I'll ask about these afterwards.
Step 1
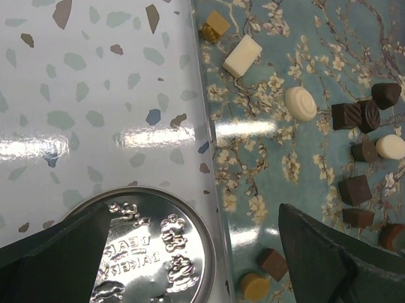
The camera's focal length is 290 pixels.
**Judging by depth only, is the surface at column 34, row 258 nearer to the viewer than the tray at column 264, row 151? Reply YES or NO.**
YES.

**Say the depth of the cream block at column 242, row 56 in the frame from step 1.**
26.7 cm.

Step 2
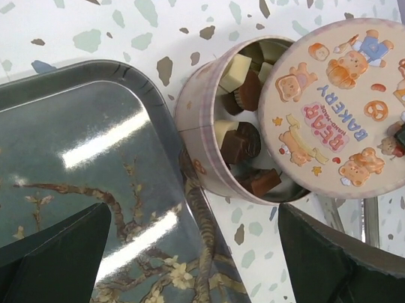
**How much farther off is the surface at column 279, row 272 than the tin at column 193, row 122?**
8.4 cm.

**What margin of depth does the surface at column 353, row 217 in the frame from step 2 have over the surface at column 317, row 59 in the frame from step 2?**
15.4 cm.

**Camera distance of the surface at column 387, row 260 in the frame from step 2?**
7.4 cm.

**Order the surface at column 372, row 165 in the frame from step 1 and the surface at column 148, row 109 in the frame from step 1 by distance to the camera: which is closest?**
The surface at column 148, row 109 in the frame from step 1.

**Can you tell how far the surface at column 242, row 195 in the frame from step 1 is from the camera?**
27.3 cm.

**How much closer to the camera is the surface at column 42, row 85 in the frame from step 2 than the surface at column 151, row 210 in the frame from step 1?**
5.1 cm.

